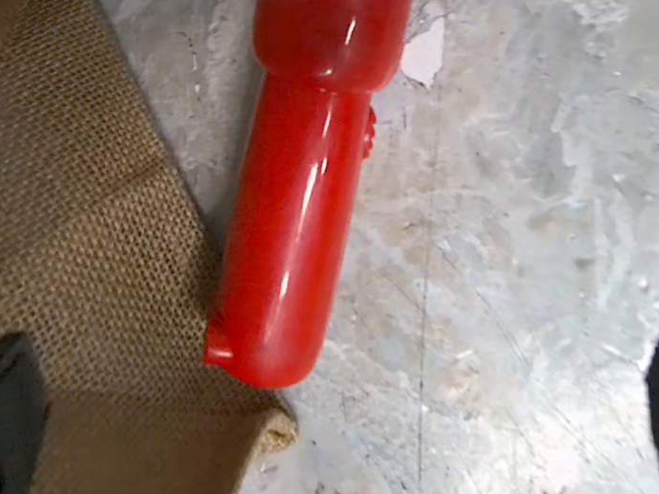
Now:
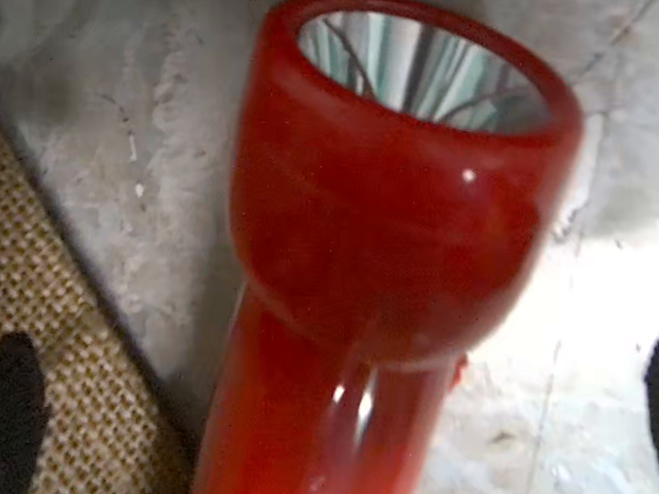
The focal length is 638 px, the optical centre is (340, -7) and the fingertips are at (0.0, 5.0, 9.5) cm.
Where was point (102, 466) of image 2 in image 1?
[172, 248]
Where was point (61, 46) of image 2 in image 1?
[157, 5]
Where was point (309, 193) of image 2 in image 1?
[291, 1]
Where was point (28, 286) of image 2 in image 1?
[135, 135]
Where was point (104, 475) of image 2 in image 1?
[173, 254]
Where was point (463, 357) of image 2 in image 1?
[366, 98]
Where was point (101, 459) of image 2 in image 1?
[172, 243]
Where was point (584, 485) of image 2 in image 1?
[457, 250]
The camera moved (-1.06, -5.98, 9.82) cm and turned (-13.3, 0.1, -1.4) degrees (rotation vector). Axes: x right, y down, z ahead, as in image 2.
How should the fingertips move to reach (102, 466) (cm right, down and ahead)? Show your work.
Match in image 1: (172, 248)
Lens distortion: small
Without the rotation = (172, 248) rotated by (13.3, -0.1, 1.4) degrees = (177, 84)
Shift in y = 84 - 466 = -382 px
Pixels from centre = 84 - (-7) = 91 px
Depth = (focal length * move down - pixels from centre * move ahead) / shift = (638 * (-5.98) - 91 * 9.82) / (-382) = (-3815.24 - 893.62) / (-382) = -4708.86 / (-382) = 12.3 cm
Right of the camera: about -4.6 cm
Down from the camera: about 8.6 cm
From the fingertips = (right, down, depth) - fingertips = (-4.6, 8.6, 12.3) - (0.0, 5.0, 9.5) = (-4.6, 3.6, 2.8) cm
Between the fingers? no
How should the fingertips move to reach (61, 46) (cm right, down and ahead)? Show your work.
Match in image 1: (157, 5)
Lens distortion: small
Without the rotation = (157, 5) rotated by (13.3, -0.1, 1.4) degrees = (153, -150)
Shift in y = -150 - 46 = -196 px
Pixels from centre = -150 - (-7) = -143 px
Depth = (focal length * move down - pixels from centre * move ahead) / shift = (638 * (-5.98) - (-143) * 9.82) / (-196) = (-3815.24 - (-1404.26)) / (-196) = -2410.98 / (-196) = 12.3 cm
Right of the camera = (x - centre x) * depth / focal length = (61 - 340) * 12.3 / 638 = -5.4 cm
Down from the camera = (y - centre y) * depth / focal length = (46 - (-7)) * 12.3 / 638 = 1.0 cm
From the fingertips = (right, down, depth) - fingertips = (-5.4, 1.0, 12.3) - (0.0, 5.0, 9.5) = (-5.4, -4.0, 2.8) cm
Between the fingers? no
